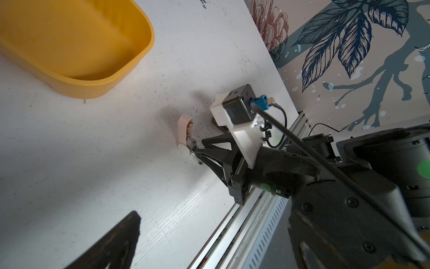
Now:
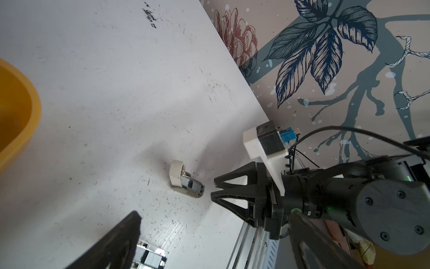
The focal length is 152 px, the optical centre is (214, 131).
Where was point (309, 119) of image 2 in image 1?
[332, 103]
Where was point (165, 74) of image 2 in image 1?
[210, 44]
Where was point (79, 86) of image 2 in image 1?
[159, 39]
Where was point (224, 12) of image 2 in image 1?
[260, 1]
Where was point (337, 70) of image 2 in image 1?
[364, 54]
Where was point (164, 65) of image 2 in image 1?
[210, 37]
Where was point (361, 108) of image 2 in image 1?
[386, 92]
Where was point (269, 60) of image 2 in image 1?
[298, 45]
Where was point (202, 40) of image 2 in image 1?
[239, 23]
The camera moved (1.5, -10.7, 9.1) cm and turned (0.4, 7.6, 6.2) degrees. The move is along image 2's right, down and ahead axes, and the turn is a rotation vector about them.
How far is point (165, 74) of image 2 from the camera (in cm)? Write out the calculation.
Match in image 1: (210, 44)
Lens distortion: small, but non-square pixels can throw off triangulation
Estimated depth ≈ 33.2 cm
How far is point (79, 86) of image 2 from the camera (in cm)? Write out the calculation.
Match in image 1: (159, 39)
Lens distortion: small, but non-square pixels can throw off triangulation
Estimated depth ≈ 21.7 cm
